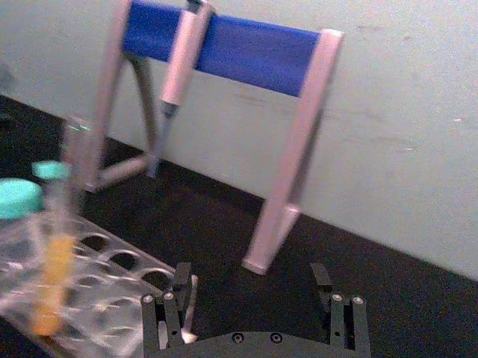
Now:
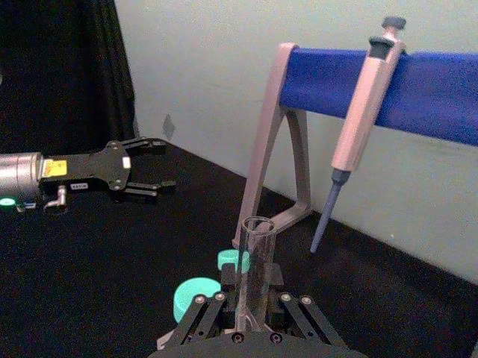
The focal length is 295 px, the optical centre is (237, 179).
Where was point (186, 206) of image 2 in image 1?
[27, 155]
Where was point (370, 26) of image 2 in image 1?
out of view
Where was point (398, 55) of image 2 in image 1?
[209, 14]
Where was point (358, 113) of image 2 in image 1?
[180, 56]
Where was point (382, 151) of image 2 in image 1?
[213, 103]
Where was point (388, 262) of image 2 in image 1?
[218, 193]
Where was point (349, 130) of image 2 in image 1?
[173, 70]
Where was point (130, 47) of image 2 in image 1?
out of view
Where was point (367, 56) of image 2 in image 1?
[185, 10]
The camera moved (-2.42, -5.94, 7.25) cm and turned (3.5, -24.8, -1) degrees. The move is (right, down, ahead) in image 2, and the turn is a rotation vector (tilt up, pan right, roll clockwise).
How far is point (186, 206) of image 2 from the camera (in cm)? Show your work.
Match in image 1: (27, 155)
Lens distortion: small
With the camera's turn undone = (27, 155) rotated by (-3.5, 24.8, 1) degrees = (182, 174)
Shift in y = 174 - 206 = -32 px
Pixels from centre = 174 - 179 = -5 px
Depth = (focal length * move down - pixels from centre * move ahead) / shift = (295 * (-5.94) - (-5) * 7.25) / (-32) = (-1752.3 - (-36.25)) / (-32) = -1716.05 / (-32) = 53.6 cm
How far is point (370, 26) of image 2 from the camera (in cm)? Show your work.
Match in image 1: out of view, so can't triangulate
Depth ≈ 37.3 cm
